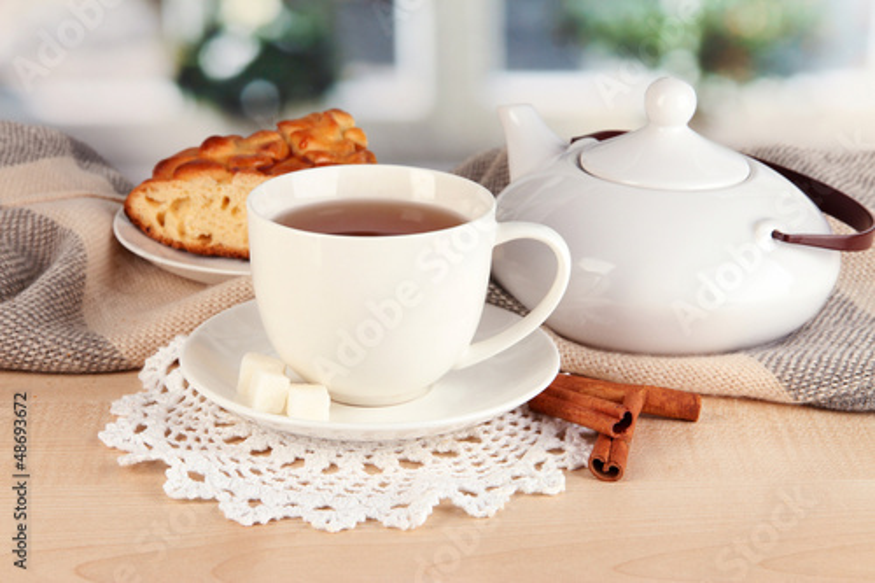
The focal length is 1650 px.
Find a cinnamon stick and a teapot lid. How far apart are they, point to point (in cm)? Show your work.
Cinnamon stick: pixel (620, 391), depth: about 66.7 cm
Teapot lid: pixel (667, 147), depth: about 70.0 cm
Gap in the image plane: about 10.4 cm
Depth gap = 70.0 - 66.7 = 3.3 cm
Total distance = sqrt(gap in the image plane^2 + depth gap^2) = sqrt(10.4^2 + 3.3^2) = 10.9 cm
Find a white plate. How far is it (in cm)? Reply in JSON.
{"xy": [380, 421], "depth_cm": 63.3}
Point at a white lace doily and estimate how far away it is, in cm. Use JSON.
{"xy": [335, 464], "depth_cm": 63.3}
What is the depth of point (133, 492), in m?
0.616
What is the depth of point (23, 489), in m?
0.616
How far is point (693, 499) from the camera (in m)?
0.615
